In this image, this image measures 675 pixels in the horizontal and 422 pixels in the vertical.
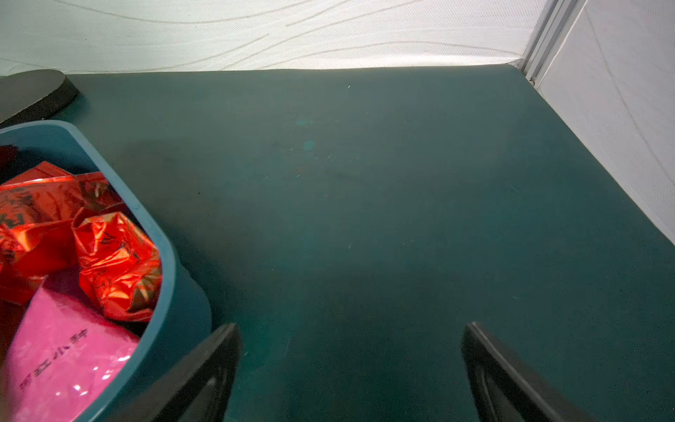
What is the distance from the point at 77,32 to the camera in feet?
1.203

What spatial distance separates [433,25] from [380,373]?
417 millimetres

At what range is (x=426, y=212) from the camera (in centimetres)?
22.1

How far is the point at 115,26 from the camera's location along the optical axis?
1.184 feet

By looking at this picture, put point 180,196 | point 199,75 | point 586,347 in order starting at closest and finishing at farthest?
point 586,347 → point 180,196 → point 199,75

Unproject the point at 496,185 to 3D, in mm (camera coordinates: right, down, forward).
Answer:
(160, -22, 241)

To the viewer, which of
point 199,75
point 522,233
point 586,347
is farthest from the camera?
point 199,75

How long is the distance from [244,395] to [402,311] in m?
0.112

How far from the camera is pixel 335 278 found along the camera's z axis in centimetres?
18.3

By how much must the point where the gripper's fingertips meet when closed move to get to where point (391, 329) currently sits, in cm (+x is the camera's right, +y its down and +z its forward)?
(3.5, 2.7, 6.7)

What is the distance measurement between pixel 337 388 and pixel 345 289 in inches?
2.25

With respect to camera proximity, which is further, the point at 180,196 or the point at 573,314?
the point at 180,196

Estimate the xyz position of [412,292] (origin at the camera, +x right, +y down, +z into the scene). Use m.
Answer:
(0.055, 0.058, 0.177)

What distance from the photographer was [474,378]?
8.2 centimetres

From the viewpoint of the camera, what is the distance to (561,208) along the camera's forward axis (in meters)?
0.225

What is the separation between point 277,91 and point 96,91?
283mm

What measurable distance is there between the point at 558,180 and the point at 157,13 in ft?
1.850

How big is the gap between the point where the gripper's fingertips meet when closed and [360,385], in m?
0.071

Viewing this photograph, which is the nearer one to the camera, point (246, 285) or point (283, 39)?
point (246, 285)

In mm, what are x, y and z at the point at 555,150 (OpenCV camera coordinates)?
(251, -62, 275)

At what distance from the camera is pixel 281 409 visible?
13.8 centimetres

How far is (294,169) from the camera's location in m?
0.255

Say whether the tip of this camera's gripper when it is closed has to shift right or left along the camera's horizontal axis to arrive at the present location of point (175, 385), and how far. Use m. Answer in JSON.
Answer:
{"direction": "left", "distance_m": 0.043}

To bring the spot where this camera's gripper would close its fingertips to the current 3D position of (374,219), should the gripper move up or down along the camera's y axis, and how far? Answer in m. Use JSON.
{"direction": "up", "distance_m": 0.041}

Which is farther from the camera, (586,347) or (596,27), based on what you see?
(596,27)

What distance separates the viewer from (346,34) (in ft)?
1.190

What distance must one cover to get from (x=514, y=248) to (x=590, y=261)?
58mm
